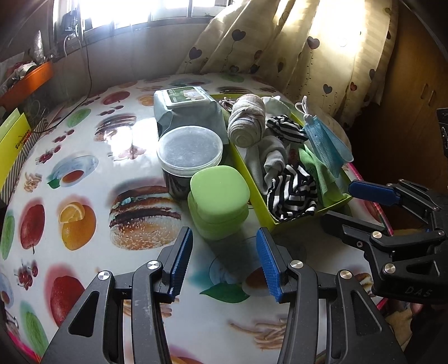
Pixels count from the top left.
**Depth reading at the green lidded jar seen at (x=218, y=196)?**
~0.140 m.

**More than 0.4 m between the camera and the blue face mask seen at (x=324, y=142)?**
No.

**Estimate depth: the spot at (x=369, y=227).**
~0.082 m.

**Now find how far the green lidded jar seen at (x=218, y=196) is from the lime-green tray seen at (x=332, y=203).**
~0.153 m.

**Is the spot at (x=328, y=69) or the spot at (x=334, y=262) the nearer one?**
The spot at (x=334, y=262).

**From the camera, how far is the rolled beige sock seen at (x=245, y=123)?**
~0.188 m.

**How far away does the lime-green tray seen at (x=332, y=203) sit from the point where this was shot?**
~0.188 m.

